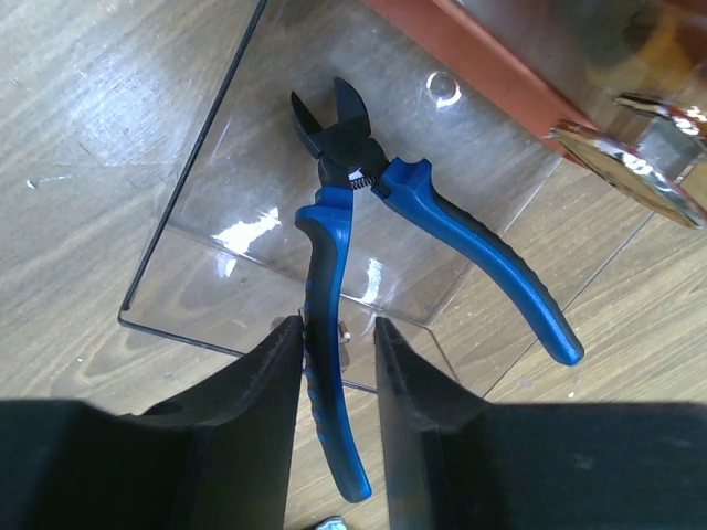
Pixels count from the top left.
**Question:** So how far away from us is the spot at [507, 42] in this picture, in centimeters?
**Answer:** 10.6 cm

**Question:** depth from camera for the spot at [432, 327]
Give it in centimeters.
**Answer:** 26.0 cm

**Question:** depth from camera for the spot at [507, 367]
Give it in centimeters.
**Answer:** 29.7 cm

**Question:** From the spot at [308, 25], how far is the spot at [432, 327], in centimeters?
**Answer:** 17.2 cm

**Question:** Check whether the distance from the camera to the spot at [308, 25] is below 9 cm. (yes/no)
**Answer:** no

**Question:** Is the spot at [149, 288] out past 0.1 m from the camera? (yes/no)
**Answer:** yes

